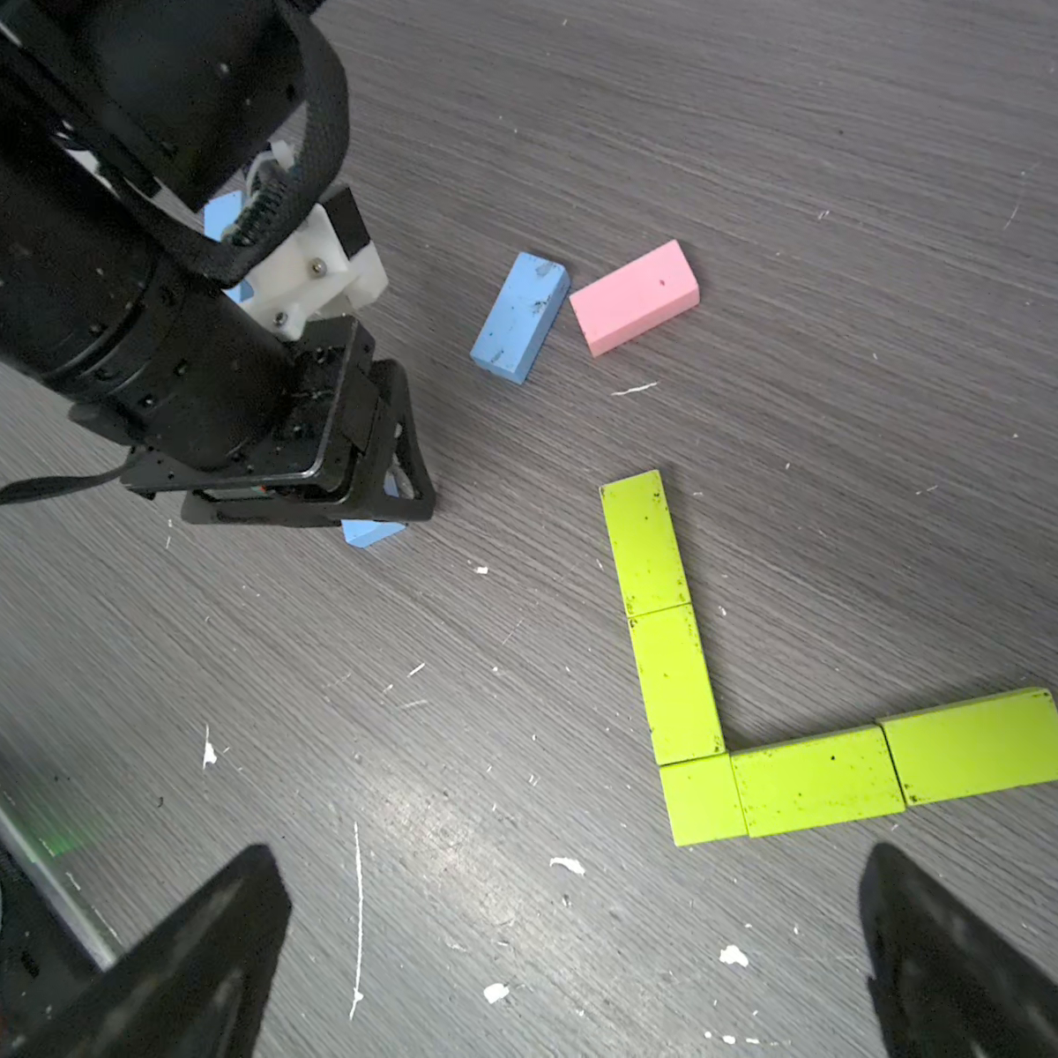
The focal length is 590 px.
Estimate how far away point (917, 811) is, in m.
0.237
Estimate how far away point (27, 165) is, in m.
0.141
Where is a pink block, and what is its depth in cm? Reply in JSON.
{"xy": [648, 292], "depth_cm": 29.6}
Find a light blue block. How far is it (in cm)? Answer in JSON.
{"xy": [531, 299], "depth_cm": 31.2}
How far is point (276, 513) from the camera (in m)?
0.224
